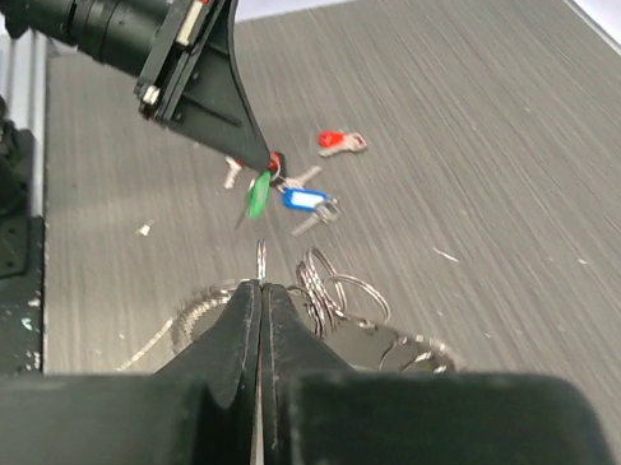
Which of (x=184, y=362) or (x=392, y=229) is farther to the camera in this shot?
(x=392, y=229)

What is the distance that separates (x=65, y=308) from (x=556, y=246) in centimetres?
46.0

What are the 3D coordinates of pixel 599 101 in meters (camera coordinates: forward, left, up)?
(0.603, -0.333, 0.152)

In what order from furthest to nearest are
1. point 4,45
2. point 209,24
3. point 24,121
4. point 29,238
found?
point 4,45 → point 24,121 → point 29,238 → point 209,24

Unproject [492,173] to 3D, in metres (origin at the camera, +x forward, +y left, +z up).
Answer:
(0.538, -0.189, 0.061)

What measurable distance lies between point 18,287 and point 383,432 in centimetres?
50.2

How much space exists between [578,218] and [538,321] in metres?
0.128

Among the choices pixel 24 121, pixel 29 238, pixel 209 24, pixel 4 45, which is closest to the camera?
pixel 209 24

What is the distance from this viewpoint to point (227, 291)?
0.454 m

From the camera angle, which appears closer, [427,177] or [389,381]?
[389,381]

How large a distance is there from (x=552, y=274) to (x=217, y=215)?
0.319 metres

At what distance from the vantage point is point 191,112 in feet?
1.122

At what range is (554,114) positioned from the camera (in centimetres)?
59.0

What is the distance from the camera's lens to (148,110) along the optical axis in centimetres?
32.8

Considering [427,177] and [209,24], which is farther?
[427,177]

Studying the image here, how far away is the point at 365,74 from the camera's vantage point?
2.057ft

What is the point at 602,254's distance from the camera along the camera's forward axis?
48.5 centimetres

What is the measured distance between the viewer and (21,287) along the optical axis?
44.8cm

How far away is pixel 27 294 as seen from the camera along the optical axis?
44.4 cm

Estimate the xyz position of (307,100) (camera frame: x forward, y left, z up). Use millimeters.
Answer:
(600, 4, 158)

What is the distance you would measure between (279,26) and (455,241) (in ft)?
1.299

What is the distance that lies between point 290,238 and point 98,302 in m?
0.188

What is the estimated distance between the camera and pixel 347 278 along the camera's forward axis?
1.526ft
